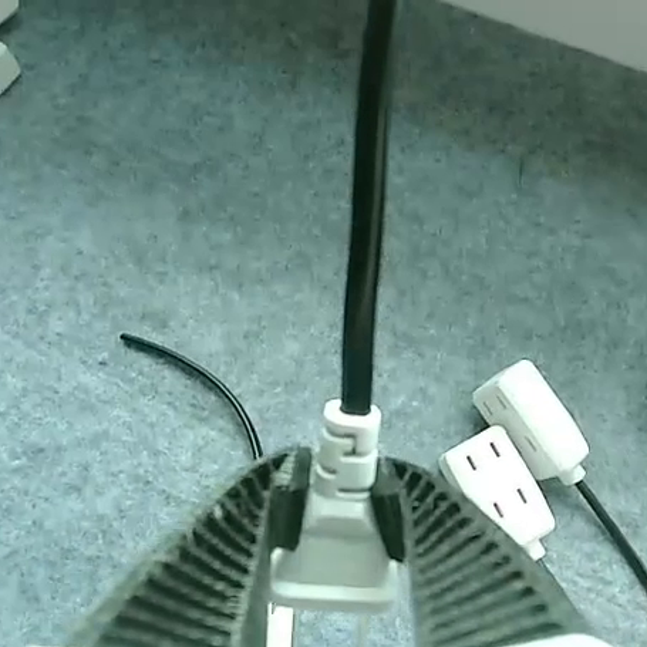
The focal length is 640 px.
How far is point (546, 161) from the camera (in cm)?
36.4
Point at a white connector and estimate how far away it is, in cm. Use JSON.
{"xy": [485, 465], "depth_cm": 27.0}
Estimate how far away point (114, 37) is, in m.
0.376
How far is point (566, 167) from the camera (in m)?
0.363
